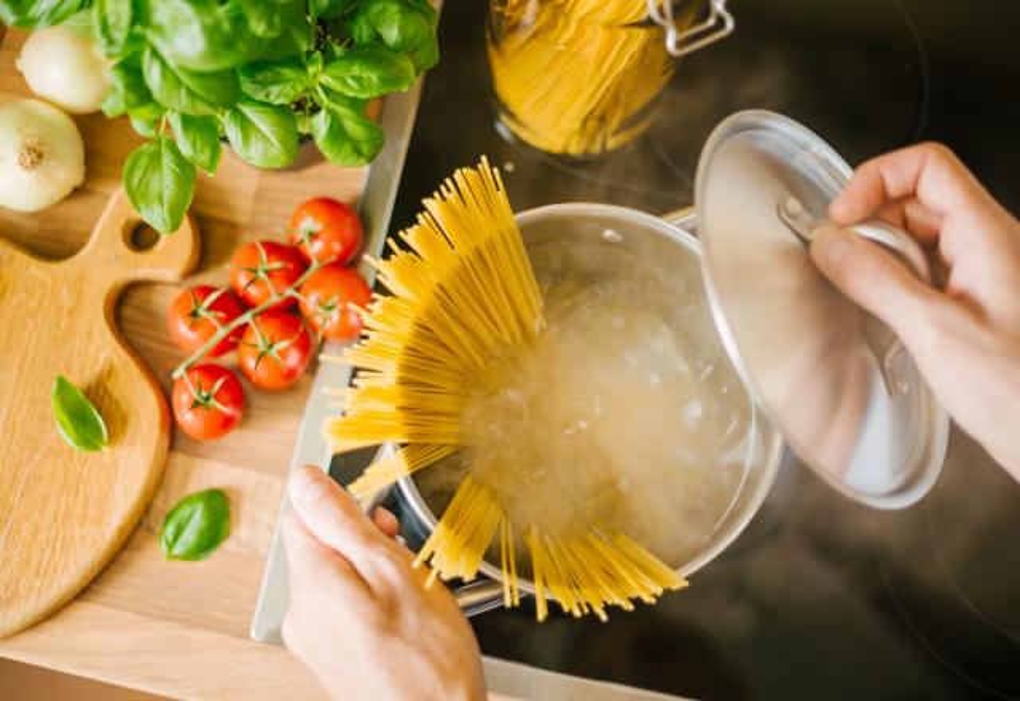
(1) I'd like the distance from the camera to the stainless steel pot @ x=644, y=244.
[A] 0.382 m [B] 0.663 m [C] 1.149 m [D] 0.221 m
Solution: [B] 0.663 m
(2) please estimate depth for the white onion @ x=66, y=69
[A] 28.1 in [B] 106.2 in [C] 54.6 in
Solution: [A] 28.1 in
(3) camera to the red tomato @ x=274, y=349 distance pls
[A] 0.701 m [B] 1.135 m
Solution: [A] 0.701 m
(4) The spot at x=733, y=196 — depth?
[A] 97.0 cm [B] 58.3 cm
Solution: [B] 58.3 cm
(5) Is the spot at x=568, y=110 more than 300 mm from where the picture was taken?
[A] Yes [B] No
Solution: [A] Yes
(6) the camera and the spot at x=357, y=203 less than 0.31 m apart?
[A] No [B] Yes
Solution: [A] No
